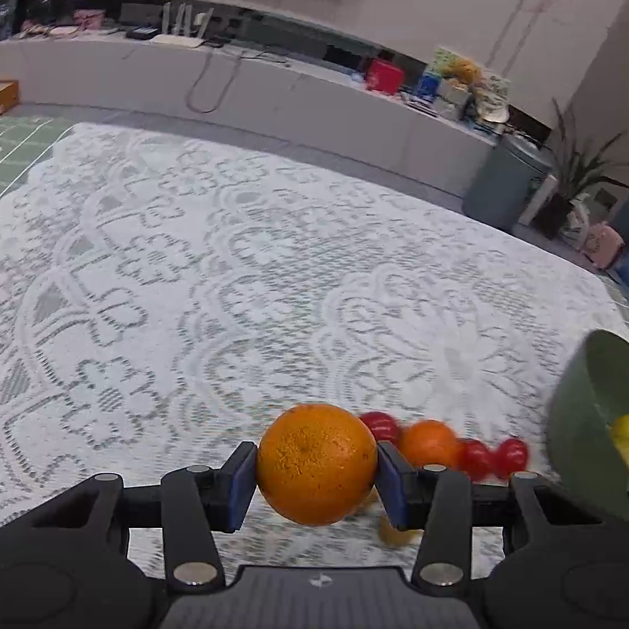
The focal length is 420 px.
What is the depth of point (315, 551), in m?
0.220
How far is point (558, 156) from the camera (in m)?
1.759
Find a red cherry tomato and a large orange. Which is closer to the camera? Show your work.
Red cherry tomato: pixel (512, 454), depth ≈ 28.5 cm
Large orange: pixel (316, 467), depth ≈ 13.1 cm
Compare the depths: 13.1 < 28.5
Closer: large orange
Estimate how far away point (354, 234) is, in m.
0.449
